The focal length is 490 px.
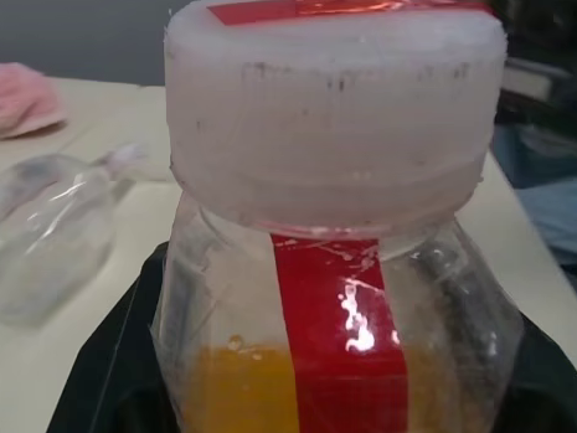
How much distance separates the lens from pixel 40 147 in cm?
44.7

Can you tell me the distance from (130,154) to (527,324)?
0.33m

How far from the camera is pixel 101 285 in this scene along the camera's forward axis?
0.924ft

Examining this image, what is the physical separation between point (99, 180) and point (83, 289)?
0.07 m

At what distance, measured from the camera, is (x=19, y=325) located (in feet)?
0.82

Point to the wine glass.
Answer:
[34,231]

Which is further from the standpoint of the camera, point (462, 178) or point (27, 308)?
point (27, 308)

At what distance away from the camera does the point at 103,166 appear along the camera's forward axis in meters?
0.32

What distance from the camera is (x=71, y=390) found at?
0.195ft

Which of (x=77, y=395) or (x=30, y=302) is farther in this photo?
(x=30, y=302)

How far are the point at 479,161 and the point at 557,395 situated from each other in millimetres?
31

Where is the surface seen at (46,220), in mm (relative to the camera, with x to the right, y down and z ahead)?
(-136, 2, 266)

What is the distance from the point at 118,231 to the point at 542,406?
30.5cm

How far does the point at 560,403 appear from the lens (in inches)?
2.48

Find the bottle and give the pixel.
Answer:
[336, 277]

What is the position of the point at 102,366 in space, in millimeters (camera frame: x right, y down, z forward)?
(-24, 19, 62)

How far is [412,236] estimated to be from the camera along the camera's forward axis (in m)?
0.06

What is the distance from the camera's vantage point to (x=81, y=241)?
28.8 cm
